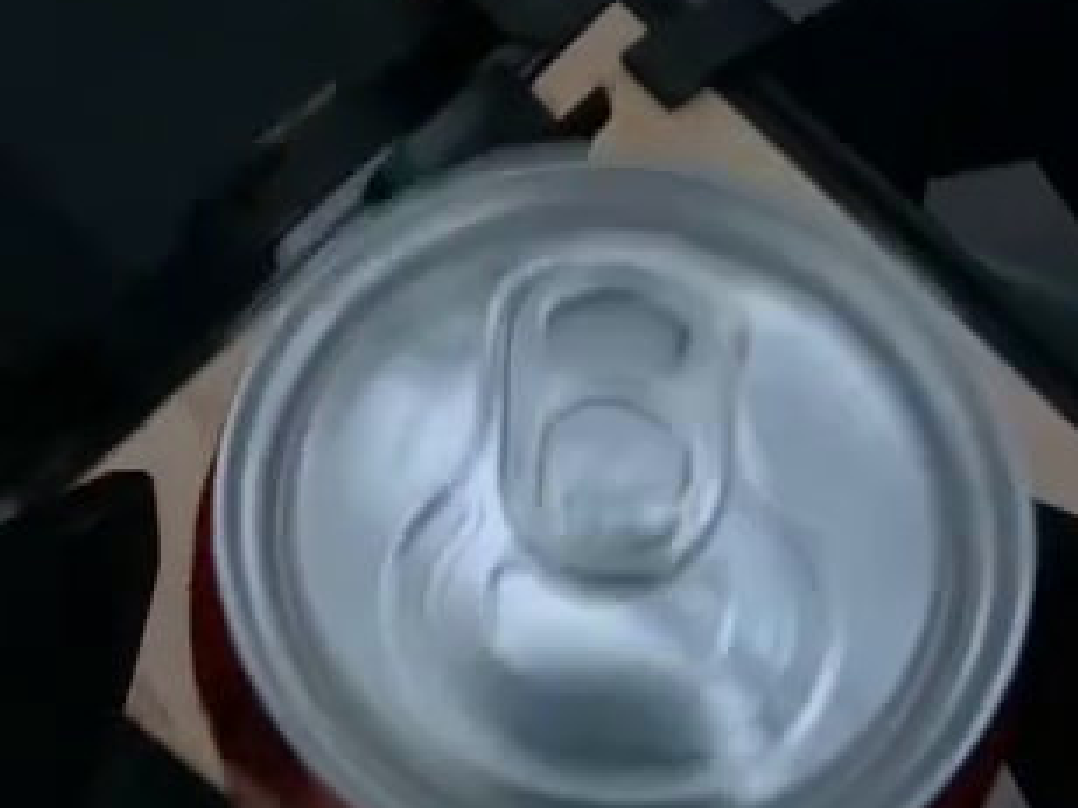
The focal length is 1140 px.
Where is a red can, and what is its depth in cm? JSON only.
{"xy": [614, 564], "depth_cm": 7.8}
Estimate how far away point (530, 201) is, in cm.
9.0
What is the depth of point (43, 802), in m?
0.08
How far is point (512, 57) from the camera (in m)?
0.16
